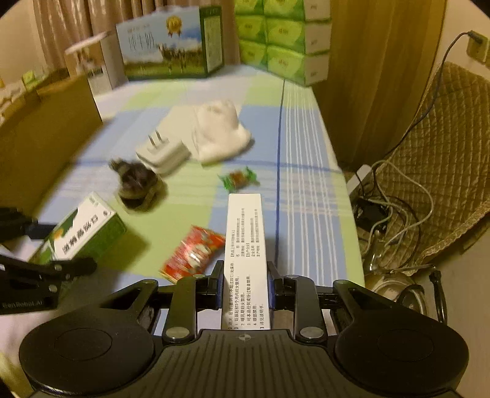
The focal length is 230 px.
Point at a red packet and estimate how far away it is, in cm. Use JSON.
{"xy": [194, 252], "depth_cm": 21.1}
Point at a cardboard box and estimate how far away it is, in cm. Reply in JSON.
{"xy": [179, 42], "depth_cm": 43.6}
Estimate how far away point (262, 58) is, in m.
0.513
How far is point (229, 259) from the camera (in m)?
0.128
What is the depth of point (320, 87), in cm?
60.3
